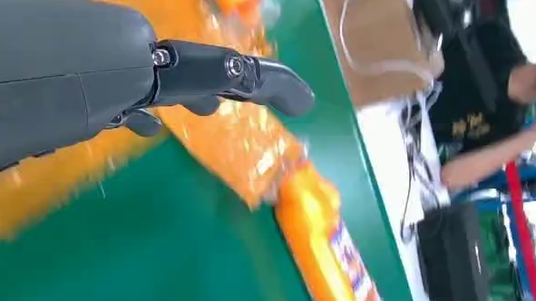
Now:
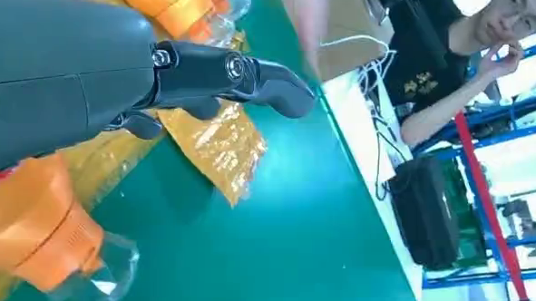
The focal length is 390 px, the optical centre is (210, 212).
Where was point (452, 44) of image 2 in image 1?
[511, 90]
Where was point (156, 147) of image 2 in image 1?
[153, 146]
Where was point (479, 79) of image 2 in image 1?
out of view
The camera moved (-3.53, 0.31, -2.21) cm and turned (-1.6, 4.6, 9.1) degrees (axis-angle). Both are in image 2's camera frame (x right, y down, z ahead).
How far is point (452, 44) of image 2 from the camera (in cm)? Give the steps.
Same point in image 1: (511, 90)
Lens distortion: small
Without the rotation = (511, 90) rotated by (1.6, -4.6, -9.1) degrees = (444, 43)
Shift in x = 444 - 452 = -8 px, too small to triangulate
Depth by eye ≈ 112.9 cm
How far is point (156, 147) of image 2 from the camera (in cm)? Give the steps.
Same point in image 1: (153, 146)
Lens distortion: small
Without the rotation = (153, 146) rotated by (1.6, -4.6, -9.1) degrees = (109, 146)
Shift in x = 109 - 156 = -47 px
Pixels from centre = 109 - 210 = -101 px
Depth = (focal length · move right - pixels from centre · move ahead) / shift = (390 · (-3.53) - (-101) · (-2.21)) / (-47) = (-1376.7 - 223.21) / (-47) = -1599.91 / (-47) = 34.0 cm
